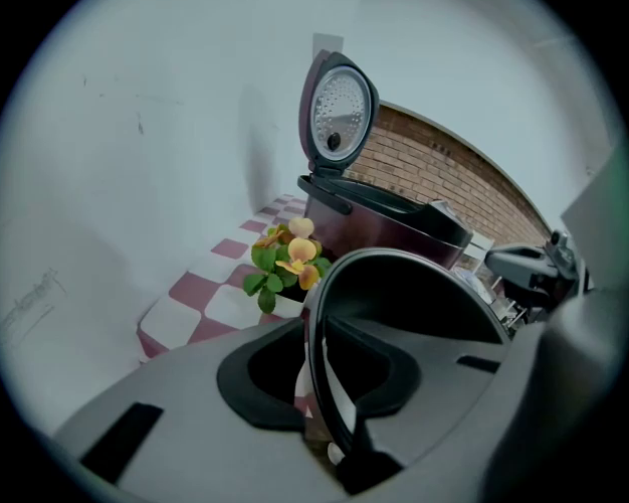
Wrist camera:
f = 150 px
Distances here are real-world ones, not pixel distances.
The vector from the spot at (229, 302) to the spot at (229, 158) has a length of twelve inches.
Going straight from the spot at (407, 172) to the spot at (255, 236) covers forty-four inches.
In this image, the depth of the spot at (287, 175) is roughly twenty-nine inches.
